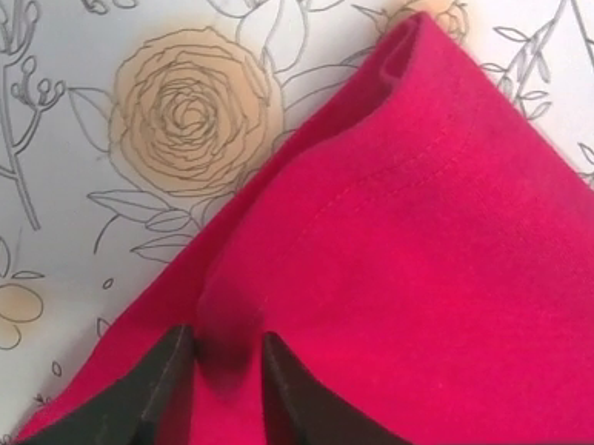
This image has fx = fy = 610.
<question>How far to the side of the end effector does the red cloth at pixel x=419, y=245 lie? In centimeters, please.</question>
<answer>right: 4.9</answer>
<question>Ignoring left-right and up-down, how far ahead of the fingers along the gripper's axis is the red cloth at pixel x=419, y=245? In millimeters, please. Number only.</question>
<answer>21</answer>
